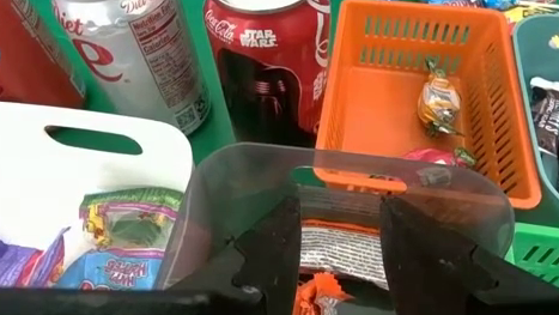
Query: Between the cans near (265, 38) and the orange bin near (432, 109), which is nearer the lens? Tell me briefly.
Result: The cans is closer.
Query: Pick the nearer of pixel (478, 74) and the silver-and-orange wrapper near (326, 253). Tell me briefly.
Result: Should be the silver-and-orange wrapper near (326, 253).
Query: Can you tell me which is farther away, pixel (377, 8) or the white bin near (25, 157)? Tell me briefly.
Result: Pixel (377, 8), it's more distant.
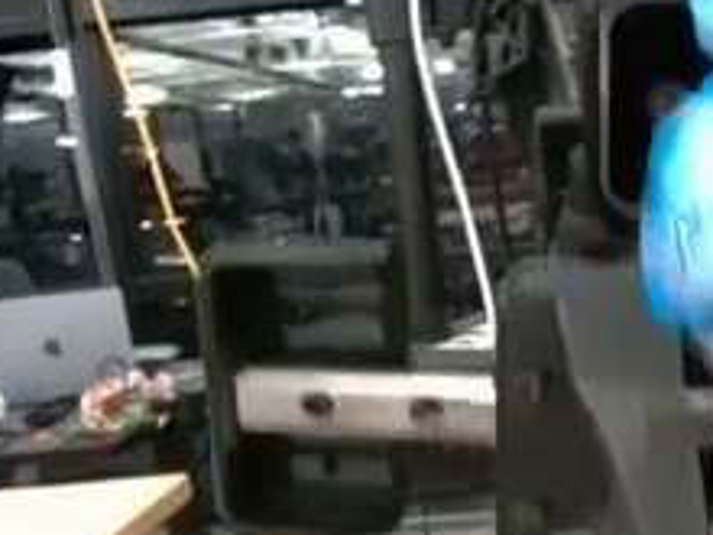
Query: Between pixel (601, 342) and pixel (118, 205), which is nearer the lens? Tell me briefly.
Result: Pixel (601, 342) is closer.
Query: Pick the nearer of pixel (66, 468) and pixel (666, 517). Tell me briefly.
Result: Should be pixel (666, 517).
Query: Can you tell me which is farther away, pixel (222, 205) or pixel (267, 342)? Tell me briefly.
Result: Pixel (222, 205), it's more distant.
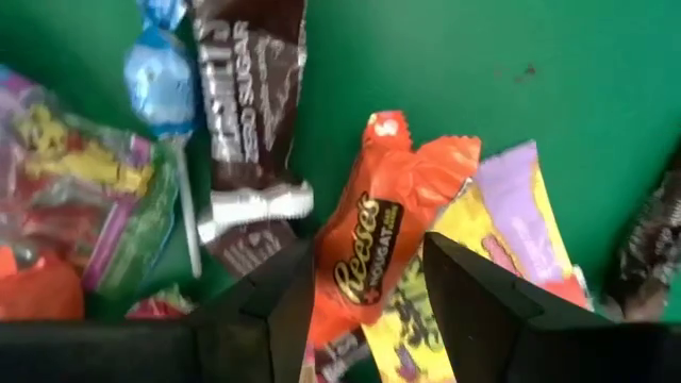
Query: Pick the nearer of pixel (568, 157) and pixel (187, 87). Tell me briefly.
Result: Should be pixel (187, 87).
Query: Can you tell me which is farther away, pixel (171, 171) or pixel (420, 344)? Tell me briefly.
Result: Pixel (420, 344), it's more distant.
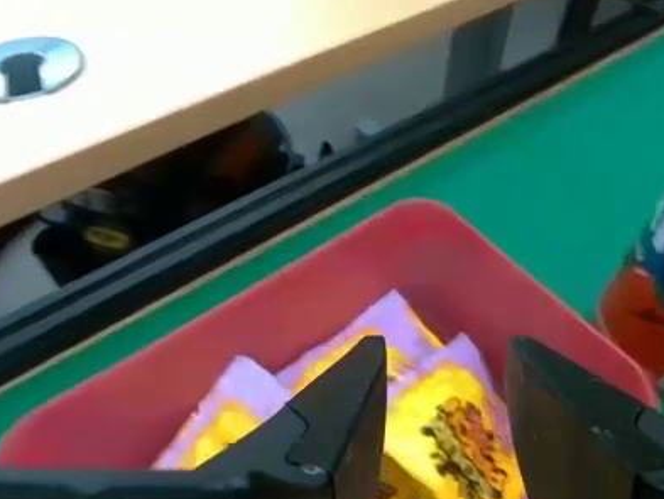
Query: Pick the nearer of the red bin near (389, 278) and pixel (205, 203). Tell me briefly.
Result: Should be the red bin near (389, 278).
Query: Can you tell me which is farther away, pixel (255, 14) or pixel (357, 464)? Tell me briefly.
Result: Pixel (255, 14), it's more distant.
